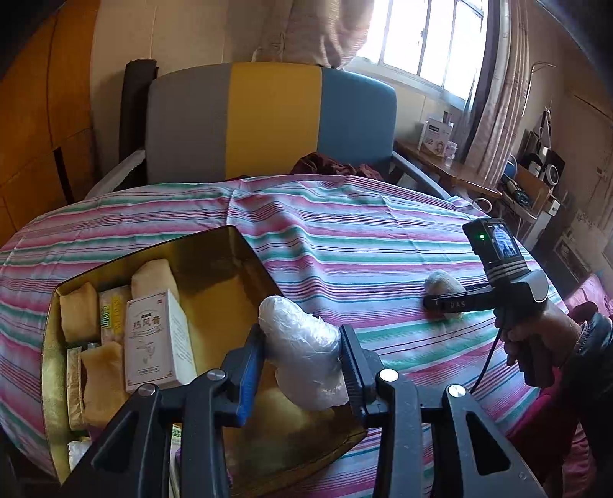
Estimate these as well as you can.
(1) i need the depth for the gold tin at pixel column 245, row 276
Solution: About 0.290 m.
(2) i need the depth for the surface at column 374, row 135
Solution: About 0.899 m.
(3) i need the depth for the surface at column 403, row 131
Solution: About 1.160 m.
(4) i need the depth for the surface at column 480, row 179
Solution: About 1.051 m.
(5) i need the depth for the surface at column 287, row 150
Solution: About 0.882 m.
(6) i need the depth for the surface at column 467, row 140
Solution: About 1.141 m.
